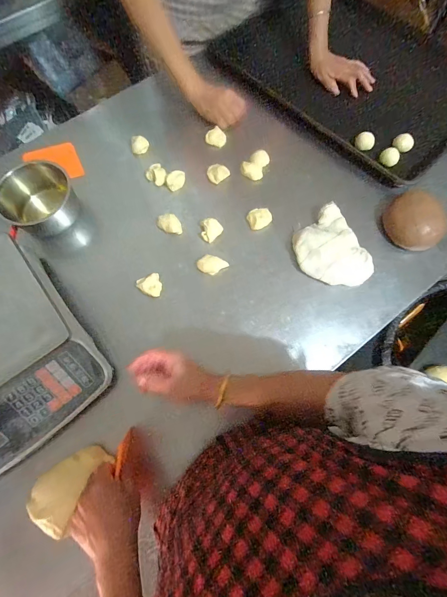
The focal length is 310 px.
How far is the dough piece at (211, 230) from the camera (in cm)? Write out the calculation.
Opposite edges: (210, 217), (210, 243)
Physical size ≈ 5.1 cm
Size in the image = 243 − 217 = 26 px
Distance = focal length × physical size ÷ size in the image = 310 × 5.1 ÷ 26 = 60.8 cm
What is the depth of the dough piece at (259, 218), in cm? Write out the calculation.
Opposite edges: (246, 219), (272, 219)
Physical size ≈ 5.2 cm
Size in the image = 272 − 246 = 26 px
Distance = focal length × physical size ÷ size in the image = 310 × 5.2 ÷ 26 = 62.0 cm
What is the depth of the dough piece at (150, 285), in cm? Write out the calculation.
Opposite edges: (135, 285), (162, 285)
Physical size ≈ 5.0 cm
Size in the image = 162 − 135 = 27 px
Distance = focal length × physical size ÷ size in the image = 310 × 5.0 ÷ 27 = 57.4 cm
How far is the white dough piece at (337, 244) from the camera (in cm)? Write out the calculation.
Opposite edges: (320, 208), (368, 279)
Physical size ≈ 16.1 cm
Size in the image = √((368 − 320)² + (279 − 208)²) = 86 px
Distance = focal length × physical size ÷ size in the image = 310 × 16.1 ÷ 86 = 58.0 cm
